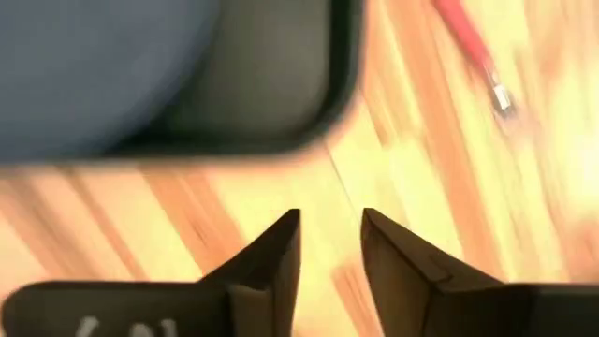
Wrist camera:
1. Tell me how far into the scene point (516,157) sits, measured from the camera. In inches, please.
Approx. 12.8 inches
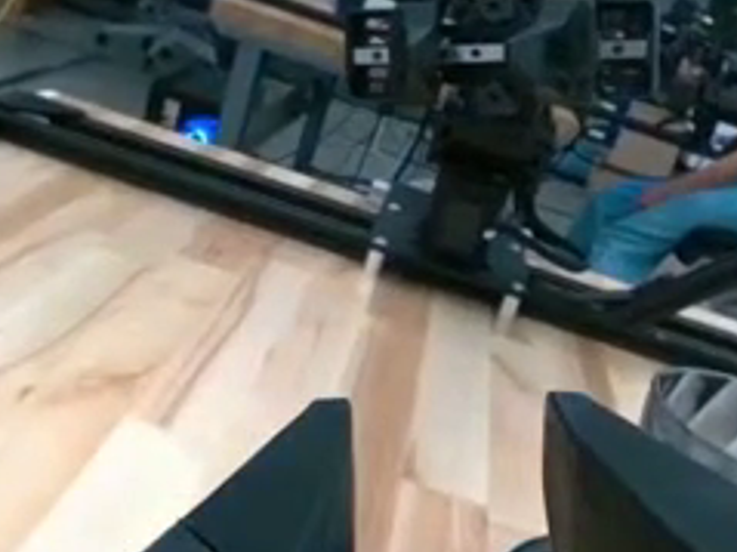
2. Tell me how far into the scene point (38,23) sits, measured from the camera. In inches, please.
Approx. 178.2 inches
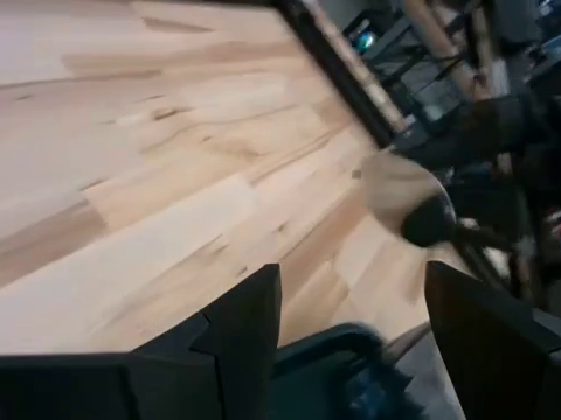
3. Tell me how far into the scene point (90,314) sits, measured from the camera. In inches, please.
Approx. 10.2 inches
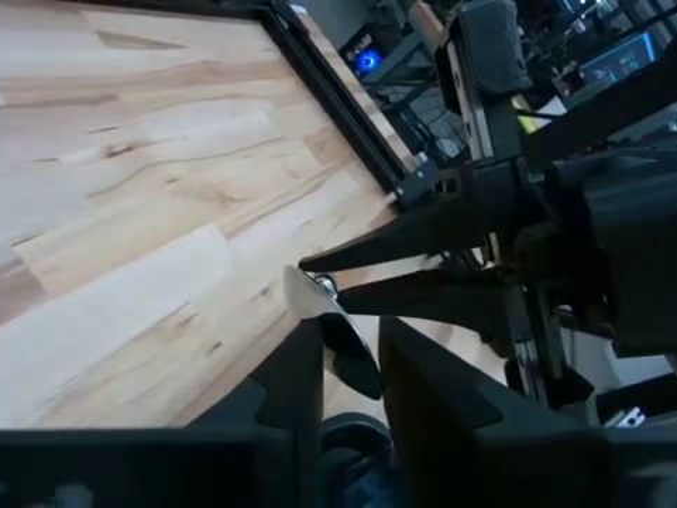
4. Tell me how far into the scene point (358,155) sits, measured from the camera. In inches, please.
Approx. 26.0 inches
